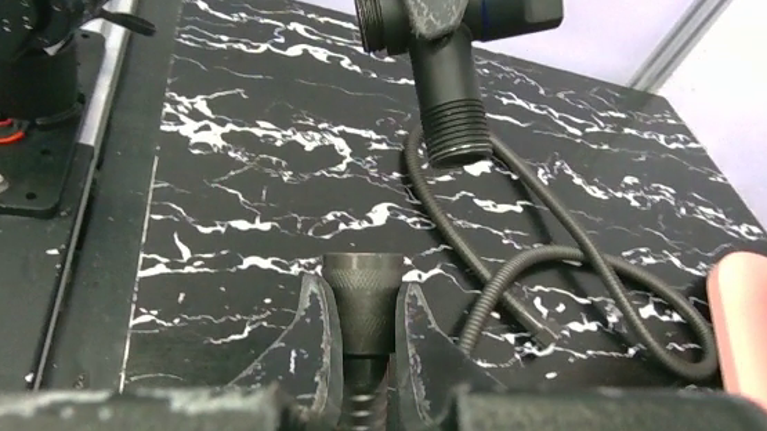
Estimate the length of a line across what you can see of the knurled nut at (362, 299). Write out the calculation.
True size ≈ 2.7 cm
Opposite edges: (362, 253), (362, 355)
Size in the image = 355 − 253 = 102 px
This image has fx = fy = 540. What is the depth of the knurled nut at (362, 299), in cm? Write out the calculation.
Distance from the camera = focal length × true size / size in the image = 540 × 2.7 / 102 = 14.3 cm
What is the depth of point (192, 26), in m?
0.524
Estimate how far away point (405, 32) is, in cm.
16.6
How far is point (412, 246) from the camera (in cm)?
43.5
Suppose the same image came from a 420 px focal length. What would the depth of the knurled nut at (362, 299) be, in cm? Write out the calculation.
Distance from the camera = focal length × true size / size in the image = 420 × 2.7 / 102 = 11.1 cm
